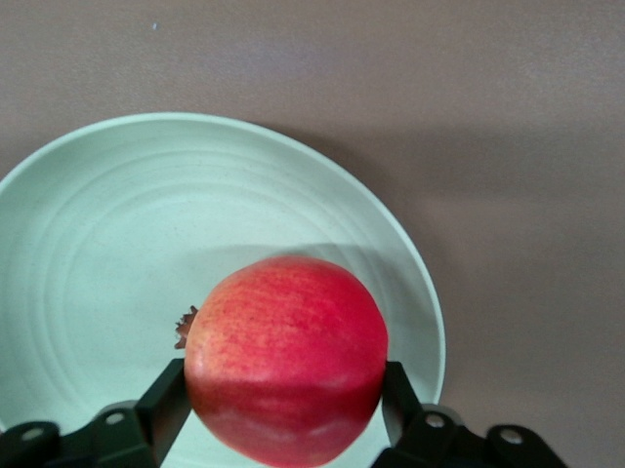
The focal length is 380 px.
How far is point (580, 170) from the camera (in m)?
0.17
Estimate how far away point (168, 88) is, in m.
0.16
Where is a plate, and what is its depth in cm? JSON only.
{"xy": [133, 212], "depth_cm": 17.3}
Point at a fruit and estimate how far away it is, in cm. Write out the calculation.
Location: (285, 361)
Endpoints: (211, 432), (365, 288)
Size in the image = √((365 - 211)² + (432 - 288)²) = 211 px
True size ≈ 7.3 cm
Distance = focal length × true size / size in the image = 380 × 7.3 / 211 = 13.1 cm
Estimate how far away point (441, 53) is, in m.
0.16
